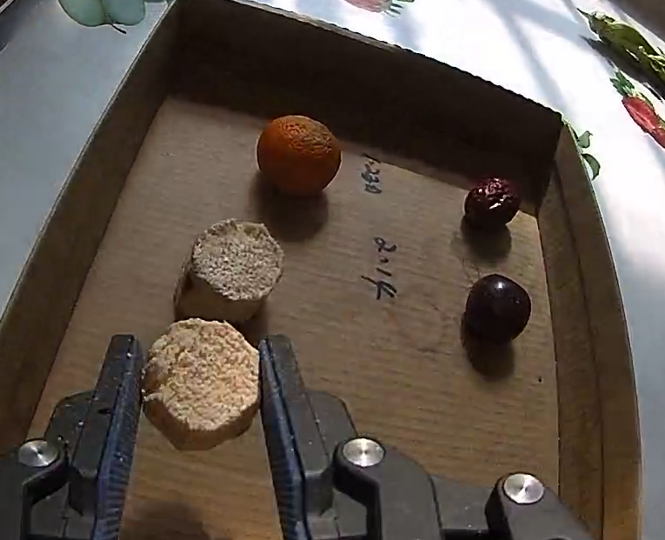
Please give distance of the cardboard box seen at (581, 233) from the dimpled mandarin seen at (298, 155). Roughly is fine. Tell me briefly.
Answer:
~5 inches
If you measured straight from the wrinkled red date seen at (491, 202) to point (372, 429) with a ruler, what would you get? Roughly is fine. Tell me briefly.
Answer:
Best guess: 4 inches.
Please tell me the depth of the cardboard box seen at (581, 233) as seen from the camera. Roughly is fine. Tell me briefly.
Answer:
About 9 inches.
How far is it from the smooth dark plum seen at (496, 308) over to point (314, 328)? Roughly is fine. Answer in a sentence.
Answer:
My estimate is 3 inches.
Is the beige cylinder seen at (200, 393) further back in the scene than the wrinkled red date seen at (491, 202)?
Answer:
nope
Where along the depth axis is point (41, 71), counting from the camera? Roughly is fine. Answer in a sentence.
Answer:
Point (41, 71) sits about 7 inches away.
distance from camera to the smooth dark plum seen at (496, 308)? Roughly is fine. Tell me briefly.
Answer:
Maybe 8 inches.
